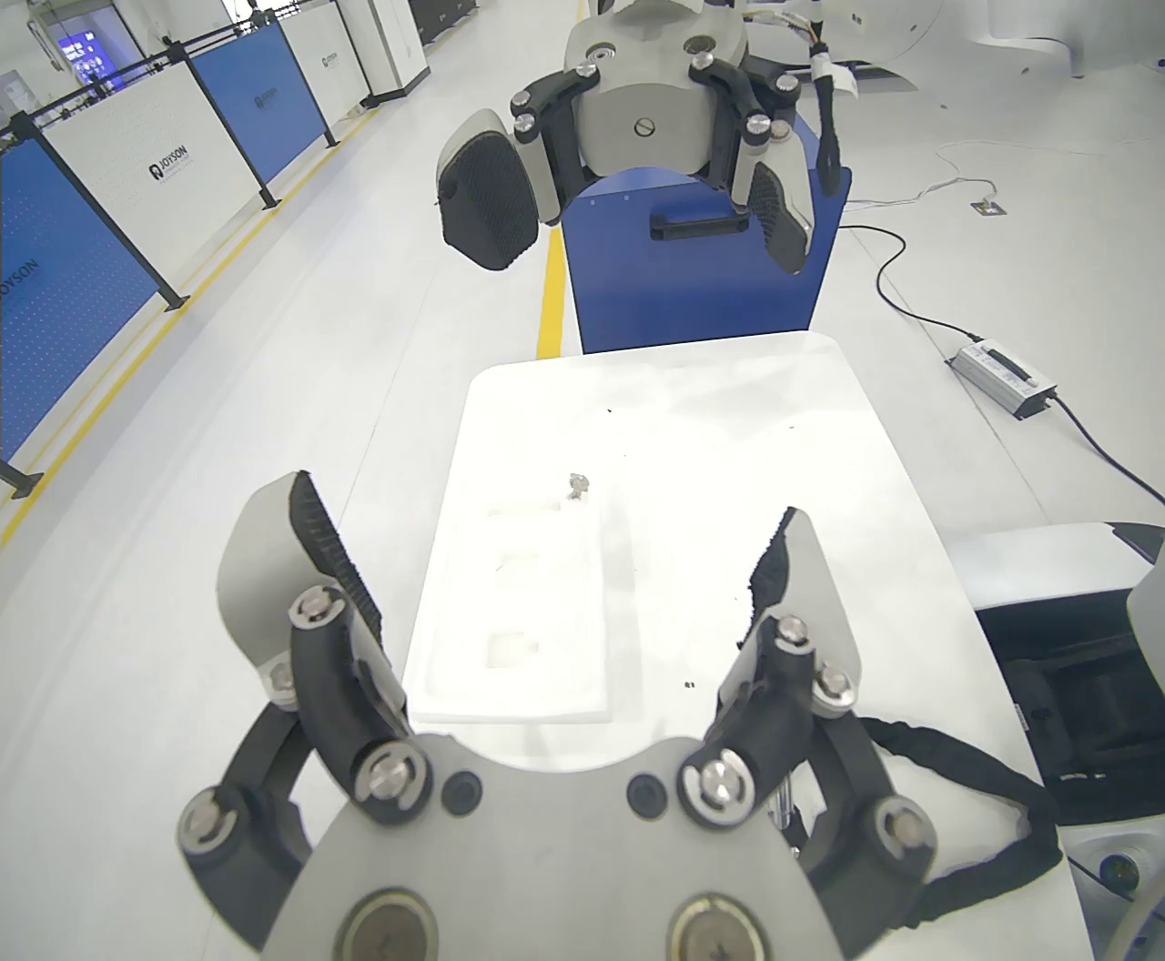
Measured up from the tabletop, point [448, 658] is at 33 millimetres.
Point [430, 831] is 407 millimetres above the tabletop.
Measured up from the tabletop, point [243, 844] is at 405 millimetres.
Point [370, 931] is 410 millimetres above the tabletop.
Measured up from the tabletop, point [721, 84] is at 427 millimetres.
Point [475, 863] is 407 millimetres above the tabletop.
